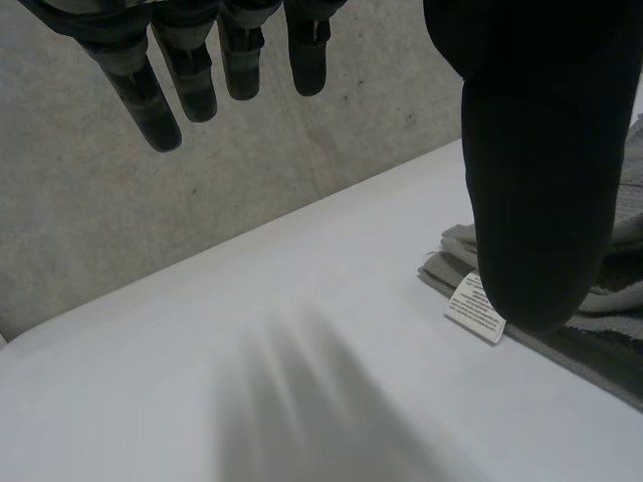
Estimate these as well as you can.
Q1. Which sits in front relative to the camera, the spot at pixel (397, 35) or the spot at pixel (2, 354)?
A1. The spot at pixel (2, 354) sits closer.

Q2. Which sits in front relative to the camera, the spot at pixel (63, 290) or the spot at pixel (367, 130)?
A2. The spot at pixel (63, 290) sits closer.

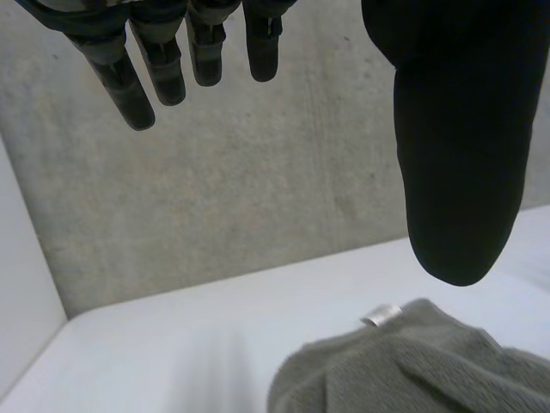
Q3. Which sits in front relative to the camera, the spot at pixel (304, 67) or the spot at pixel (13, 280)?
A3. The spot at pixel (13, 280) sits closer.

